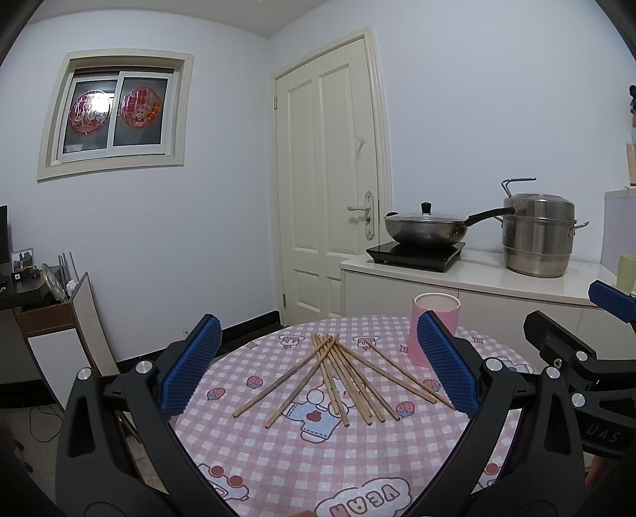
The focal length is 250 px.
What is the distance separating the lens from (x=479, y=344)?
375mm

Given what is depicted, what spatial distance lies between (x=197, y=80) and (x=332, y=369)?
1.849 metres

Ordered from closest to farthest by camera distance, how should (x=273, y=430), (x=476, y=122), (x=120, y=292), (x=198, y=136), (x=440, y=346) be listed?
1. (x=440, y=346)
2. (x=273, y=430)
3. (x=476, y=122)
4. (x=120, y=292)
5. (x=198, y=136)

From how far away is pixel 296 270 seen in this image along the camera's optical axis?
5.757 feet

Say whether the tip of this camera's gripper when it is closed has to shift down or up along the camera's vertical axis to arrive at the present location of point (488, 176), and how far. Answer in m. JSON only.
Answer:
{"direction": "up", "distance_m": 0.325}

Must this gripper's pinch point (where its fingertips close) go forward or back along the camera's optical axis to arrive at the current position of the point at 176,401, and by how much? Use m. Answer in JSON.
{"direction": "back", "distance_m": 0.068}

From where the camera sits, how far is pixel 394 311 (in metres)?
0.701

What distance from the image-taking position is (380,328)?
0.498m

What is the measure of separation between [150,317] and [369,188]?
152.9 centimetres

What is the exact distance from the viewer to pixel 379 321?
1.748 feet

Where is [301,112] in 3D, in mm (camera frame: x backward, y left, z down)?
(-1497, 122, -903)

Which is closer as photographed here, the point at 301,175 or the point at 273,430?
the point at 273,430

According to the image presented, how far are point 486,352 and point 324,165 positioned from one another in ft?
4.322

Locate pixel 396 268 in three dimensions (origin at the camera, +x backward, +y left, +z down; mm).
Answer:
(-730, -234, 71)

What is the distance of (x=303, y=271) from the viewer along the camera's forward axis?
171.2cm

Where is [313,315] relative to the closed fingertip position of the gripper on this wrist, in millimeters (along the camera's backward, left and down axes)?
(-1572, 48, 461)

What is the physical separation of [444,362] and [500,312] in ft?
1.912

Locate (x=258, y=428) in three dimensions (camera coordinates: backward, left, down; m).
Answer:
(-0.240, 0.077, 0.231)

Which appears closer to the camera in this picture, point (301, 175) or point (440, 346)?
point (440, 346)

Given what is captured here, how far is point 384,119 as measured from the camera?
3.654 ft

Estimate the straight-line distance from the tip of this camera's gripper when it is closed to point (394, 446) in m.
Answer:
0.226

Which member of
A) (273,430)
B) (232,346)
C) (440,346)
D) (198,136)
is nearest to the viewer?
(440,346)

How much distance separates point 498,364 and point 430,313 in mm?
43

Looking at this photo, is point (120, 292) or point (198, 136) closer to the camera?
point (120, 292)

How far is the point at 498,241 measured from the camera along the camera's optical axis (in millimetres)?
856

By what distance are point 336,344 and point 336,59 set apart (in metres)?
1.581

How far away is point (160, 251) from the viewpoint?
4.188 feet
